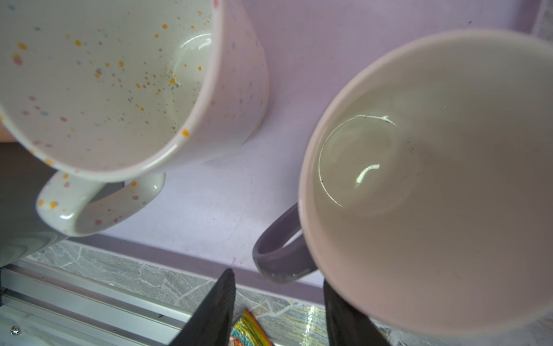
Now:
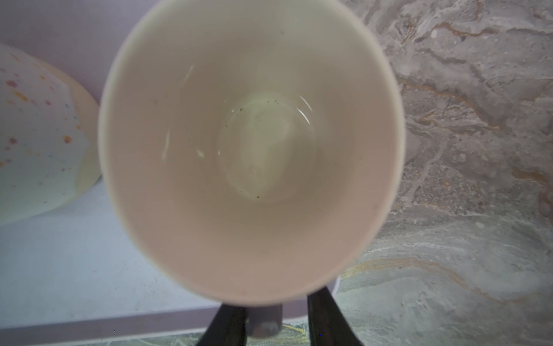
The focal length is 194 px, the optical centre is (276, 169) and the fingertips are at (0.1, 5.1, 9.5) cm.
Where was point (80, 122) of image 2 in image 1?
[266, 85]
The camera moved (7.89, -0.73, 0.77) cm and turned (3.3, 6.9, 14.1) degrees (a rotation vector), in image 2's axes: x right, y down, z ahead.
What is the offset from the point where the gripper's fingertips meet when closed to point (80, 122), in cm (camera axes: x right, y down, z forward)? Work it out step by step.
Match in image 1: (266, 85)
Lens distortion: small
Without the rotation = (266, 85) rotated by (-3.3, -6.9, -14.1) degrees = (224, 104)
Parallax in x = 224 - 80 = 144 px
Pixels from centre = 224 - 276 = -52 px
Depth = (focal length * move right - pixels from centre * move ahead) / parallax = (194 * 7.89 - (-52) * 0.77) / 144 = (1530.66 - (-40.04)) / 144 = 1570.7 / 144 = 10.9 cm
Right of the camera: about -11.1 cm
Down from the camera: about -2.5 cm
Offset = (right, down, depth) - fingertips = (-11.1, -2.5, 10.9) - (0.1, 5.1, 9.5) = (-11.2, -7.6, 1.4) cm
Is that point where the fingertips would close? no
